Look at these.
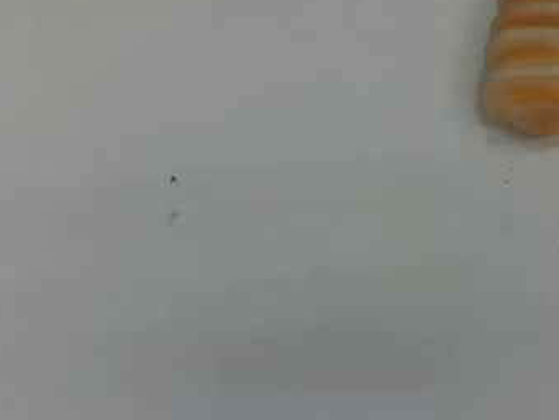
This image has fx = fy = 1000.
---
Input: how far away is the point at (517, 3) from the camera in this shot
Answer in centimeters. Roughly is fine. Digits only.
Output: 50
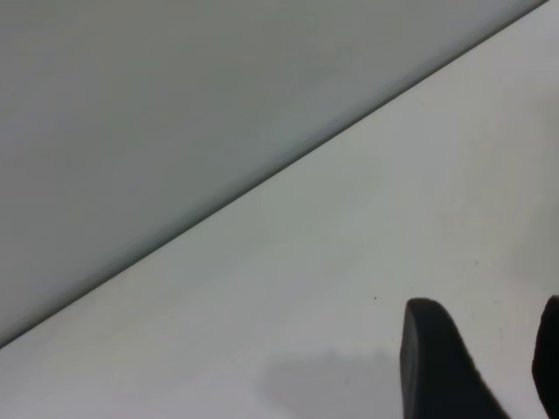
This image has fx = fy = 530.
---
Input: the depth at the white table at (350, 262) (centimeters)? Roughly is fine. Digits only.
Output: 39
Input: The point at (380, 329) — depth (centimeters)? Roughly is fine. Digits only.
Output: 37
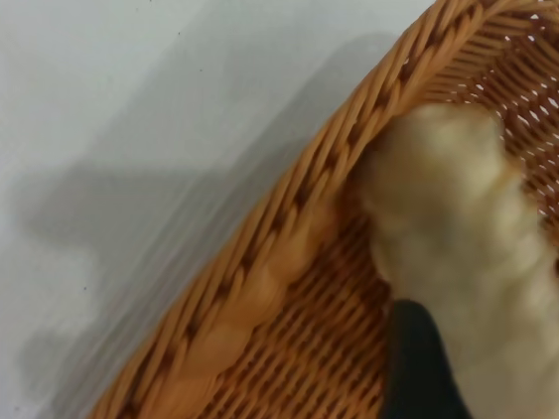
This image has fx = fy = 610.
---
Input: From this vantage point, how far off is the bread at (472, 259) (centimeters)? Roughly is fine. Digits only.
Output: 22
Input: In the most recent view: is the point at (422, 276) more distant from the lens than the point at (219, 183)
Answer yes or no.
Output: No.
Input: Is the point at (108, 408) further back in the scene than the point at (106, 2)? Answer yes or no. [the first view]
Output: No.
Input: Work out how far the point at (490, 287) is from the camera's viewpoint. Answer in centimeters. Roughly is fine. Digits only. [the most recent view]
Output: 22
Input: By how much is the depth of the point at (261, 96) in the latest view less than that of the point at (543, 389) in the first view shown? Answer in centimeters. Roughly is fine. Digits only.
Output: 15
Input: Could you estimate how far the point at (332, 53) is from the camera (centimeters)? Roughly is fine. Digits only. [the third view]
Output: 29
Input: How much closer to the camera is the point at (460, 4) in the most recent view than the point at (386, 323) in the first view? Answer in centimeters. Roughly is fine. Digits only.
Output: 26
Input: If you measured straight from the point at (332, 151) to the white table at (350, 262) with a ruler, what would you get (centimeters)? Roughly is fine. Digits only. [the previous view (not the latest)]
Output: 10
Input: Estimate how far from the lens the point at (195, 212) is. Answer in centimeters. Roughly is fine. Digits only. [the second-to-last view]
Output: 44
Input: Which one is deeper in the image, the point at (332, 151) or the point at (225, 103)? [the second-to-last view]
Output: point at (332, 151)
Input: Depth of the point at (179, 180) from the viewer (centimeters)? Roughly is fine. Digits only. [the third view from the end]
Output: 51
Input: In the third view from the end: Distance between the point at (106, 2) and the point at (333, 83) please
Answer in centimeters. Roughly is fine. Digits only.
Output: 14
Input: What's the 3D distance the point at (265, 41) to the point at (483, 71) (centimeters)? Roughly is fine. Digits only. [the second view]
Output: 20
